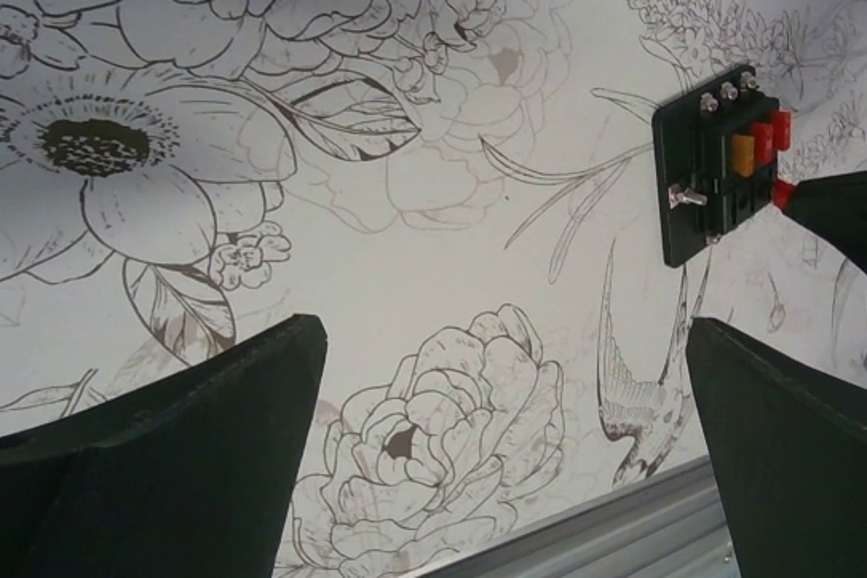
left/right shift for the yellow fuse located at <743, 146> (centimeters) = right 11.4
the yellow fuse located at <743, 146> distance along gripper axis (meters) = 0.142
